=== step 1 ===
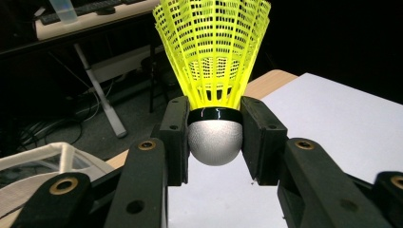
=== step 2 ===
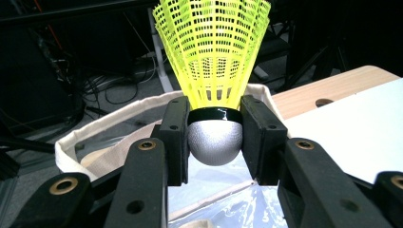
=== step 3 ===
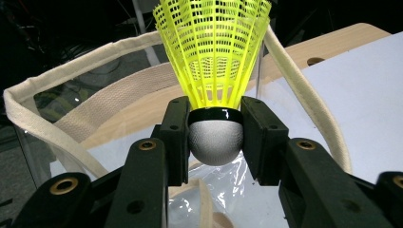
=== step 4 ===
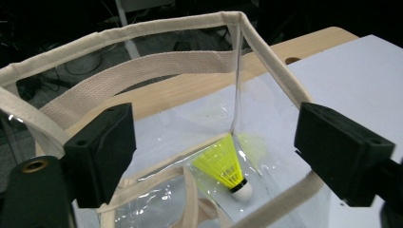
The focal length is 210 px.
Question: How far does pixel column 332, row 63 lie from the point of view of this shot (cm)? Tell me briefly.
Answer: About 45.6 centimetres from the camera.

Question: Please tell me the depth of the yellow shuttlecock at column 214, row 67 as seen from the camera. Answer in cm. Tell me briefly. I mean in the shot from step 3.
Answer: Looks like 9.7 centimetres.

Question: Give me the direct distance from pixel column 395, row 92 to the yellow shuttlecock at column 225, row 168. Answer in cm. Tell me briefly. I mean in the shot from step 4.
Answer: Roughly 39.5 centimetres in a straight line.

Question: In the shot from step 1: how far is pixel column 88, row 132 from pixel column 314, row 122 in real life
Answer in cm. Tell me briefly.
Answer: ~154.8 centimetres

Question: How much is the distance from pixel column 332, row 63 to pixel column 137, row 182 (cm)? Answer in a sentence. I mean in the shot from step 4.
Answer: My estimate is 46.6 centimetres.

